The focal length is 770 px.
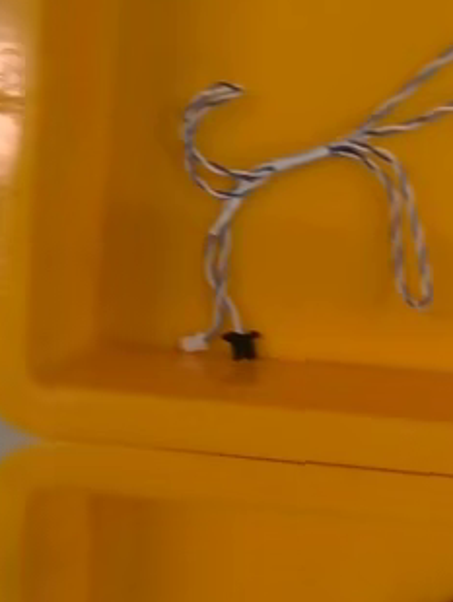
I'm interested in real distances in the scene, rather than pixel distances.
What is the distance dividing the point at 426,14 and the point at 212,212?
9.9cm

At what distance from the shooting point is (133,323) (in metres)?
0.283

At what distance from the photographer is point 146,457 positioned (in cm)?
22.0

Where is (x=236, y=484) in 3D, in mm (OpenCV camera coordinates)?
(3, 53, 219)

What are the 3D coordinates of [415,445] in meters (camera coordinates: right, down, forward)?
(0.054, 0.041, 0.214)

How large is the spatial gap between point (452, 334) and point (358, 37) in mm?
108

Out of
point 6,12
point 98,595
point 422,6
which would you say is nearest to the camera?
point 6,12

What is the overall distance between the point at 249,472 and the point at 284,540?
78 millimetres

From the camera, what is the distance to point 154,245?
0.919 feet

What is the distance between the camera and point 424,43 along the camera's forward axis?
267mm

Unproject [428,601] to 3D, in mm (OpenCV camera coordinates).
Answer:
(77, 114, 279)

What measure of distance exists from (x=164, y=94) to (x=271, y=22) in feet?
0.145

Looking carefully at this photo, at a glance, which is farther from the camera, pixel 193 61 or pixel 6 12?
pixel 193 61

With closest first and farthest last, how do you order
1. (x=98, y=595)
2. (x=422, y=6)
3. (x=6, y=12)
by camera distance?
(x=6, y=12)
(x=422, y=6)
(x=98, y=595)

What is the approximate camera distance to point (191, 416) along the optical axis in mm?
219

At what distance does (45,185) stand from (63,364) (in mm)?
58

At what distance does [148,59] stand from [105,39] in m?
0.016

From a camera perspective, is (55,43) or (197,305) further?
(197,305)

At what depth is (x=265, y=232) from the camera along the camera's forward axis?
276 mm

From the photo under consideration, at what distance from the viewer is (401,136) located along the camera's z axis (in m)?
0.269

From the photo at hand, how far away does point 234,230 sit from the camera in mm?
277

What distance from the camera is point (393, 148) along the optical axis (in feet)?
0.883
